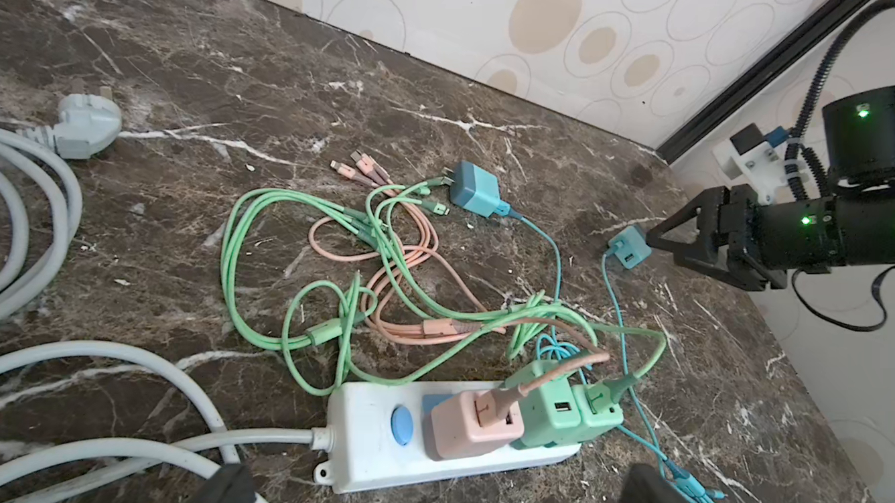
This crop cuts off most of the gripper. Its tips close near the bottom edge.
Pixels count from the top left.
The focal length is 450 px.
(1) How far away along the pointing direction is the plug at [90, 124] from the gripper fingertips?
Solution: Only counting the approach direction, the plug at [90, 124] is forward of the fingertip plane by 21.4cm.
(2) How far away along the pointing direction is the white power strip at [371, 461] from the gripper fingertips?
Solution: Only counting the approach direction, the white power strip at [371, 461] is forward of the fingertip plane by 10.7cm.
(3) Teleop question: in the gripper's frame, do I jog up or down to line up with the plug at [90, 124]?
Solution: To aim directly at the plug at [90, 124], the end effector must shift, in its own frame, up.
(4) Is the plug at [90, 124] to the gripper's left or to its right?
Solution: The side of the gripper that the plug at [90, 124] is on is the left.
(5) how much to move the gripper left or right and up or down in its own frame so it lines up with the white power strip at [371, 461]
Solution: To line the gripper up with the white power strip at [371, 461] in its own frame, it should move 3.2cm to the left and 12.7cm down.
